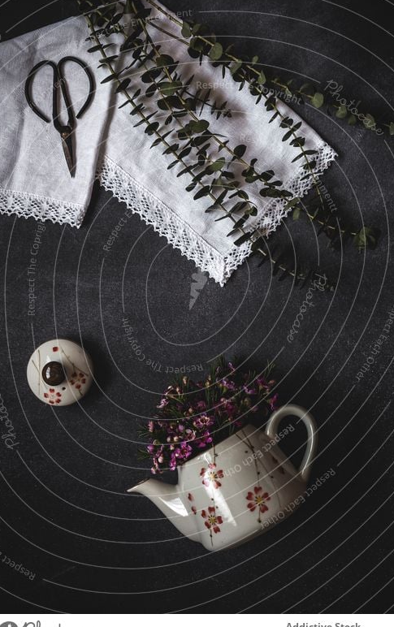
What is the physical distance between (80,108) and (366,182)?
0.46m

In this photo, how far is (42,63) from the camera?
2.72ft

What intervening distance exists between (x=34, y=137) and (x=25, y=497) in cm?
57

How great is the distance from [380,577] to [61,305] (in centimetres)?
67

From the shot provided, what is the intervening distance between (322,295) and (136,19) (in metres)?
0.50

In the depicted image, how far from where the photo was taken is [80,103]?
83 cm

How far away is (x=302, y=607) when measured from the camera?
0.87 meters

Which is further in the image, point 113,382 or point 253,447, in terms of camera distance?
point 113,382

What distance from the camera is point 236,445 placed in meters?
0.72

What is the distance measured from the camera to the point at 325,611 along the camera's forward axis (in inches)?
34.1

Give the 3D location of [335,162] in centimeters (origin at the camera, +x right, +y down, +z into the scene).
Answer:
(22, -24, 85)

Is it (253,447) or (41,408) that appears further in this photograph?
(41,408)

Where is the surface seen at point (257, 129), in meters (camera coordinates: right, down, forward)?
(0.09, -0.29, 0.84)

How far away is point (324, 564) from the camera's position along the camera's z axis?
0.87 meters

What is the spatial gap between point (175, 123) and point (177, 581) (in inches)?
28.2

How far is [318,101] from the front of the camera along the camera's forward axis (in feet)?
2.55

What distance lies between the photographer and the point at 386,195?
0.86 metres

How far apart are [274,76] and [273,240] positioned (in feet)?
0.84

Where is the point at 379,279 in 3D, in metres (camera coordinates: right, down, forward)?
(0.29, -0.05, 0.86)

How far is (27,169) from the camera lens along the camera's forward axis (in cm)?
83
